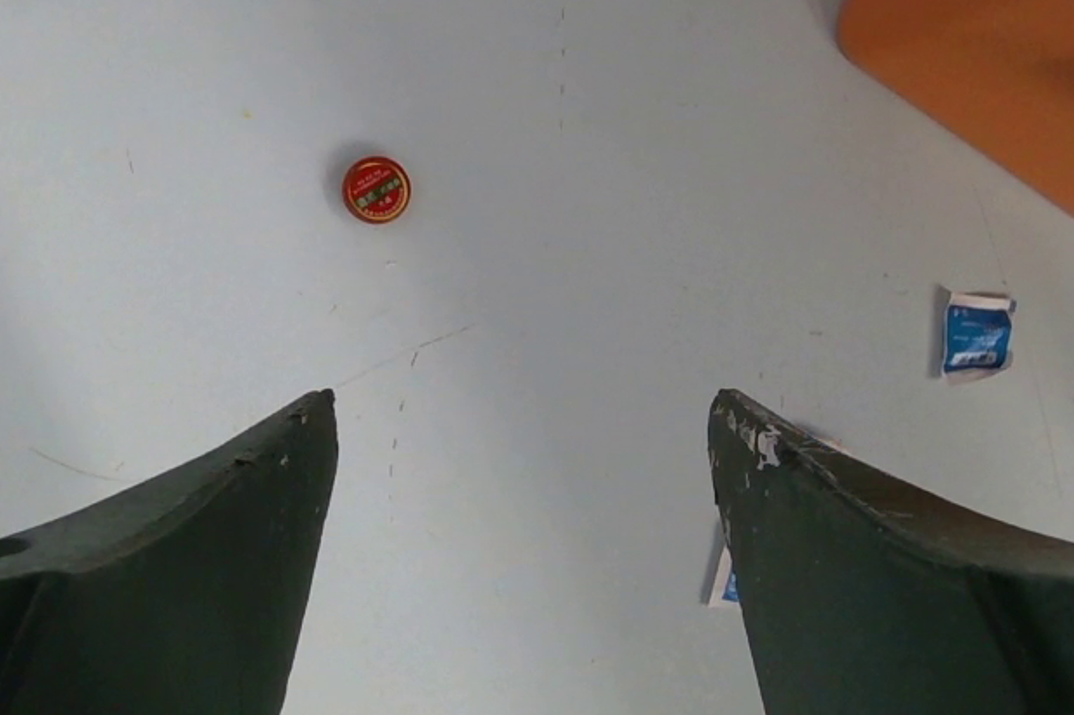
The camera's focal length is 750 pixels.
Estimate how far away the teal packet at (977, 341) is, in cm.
39.8
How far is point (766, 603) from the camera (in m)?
0.12
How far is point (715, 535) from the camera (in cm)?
34.7
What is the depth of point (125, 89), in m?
0.27
